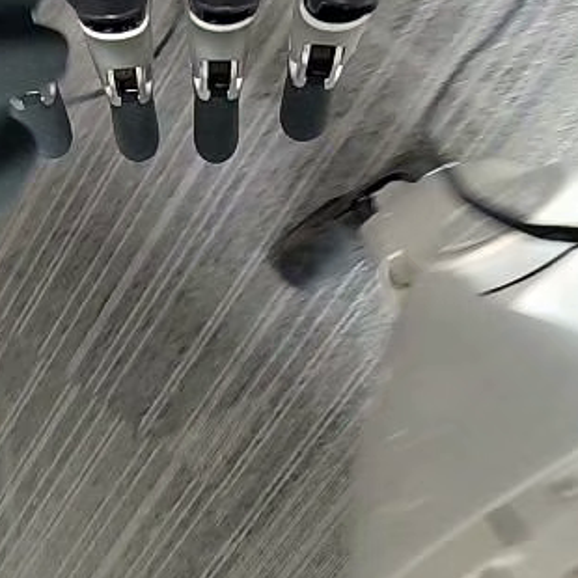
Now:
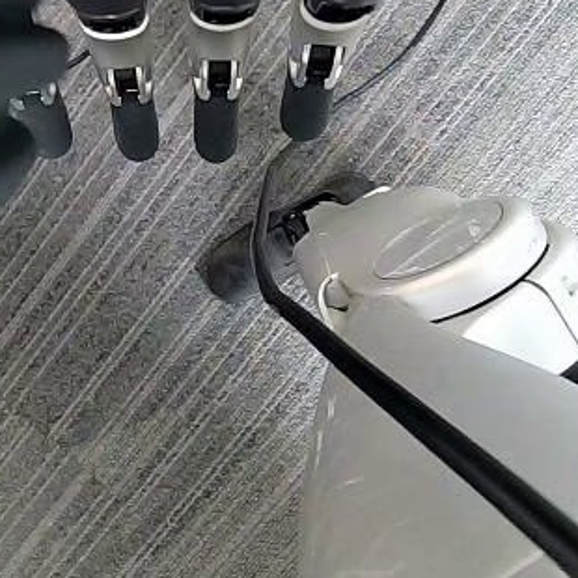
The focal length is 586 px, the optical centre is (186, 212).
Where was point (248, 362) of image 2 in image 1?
[326, 346]
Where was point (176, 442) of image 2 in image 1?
[260, 428]
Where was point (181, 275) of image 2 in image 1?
[253, 265]
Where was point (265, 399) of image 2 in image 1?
[345, 382]
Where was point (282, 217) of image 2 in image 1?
[350, 201]
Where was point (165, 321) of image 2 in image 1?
[240, 312]
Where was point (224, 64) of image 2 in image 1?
on the gripper
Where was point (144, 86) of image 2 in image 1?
on the gripper
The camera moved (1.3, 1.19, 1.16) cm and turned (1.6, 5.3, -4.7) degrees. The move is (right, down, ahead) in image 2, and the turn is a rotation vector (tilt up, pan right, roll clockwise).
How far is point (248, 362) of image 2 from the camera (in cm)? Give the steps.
In image 1: (326, 346)
Lens distortion: small
With the camera's turn undone = (326, 346) rotated by (-1.6, -5.3, 4.7) degrees = (259, 370)
Disparity in x = 259 - 248 = 11 px
Pixels from centre = 259 - 186 = 73 px
Depth = (focal length * move right - pixels from centre * move ahead) / disparity = (586 * 1.3 - 73 * 1.16) / 11 = (761.8 - 84.68) / 11 = 677.12 / 11 = 61.6 cm
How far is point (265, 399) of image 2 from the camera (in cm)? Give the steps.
In image 1: (345, 382)
Lens distortion: small
With the camera's turn undone = (345, 382) rotated by (-1.6, -5.3, 4.7) degrees = (274, 407)
Disparity in x = 274 - 265 = 9 px, too small to triangulate
Depth by eye: about 62.0 cm
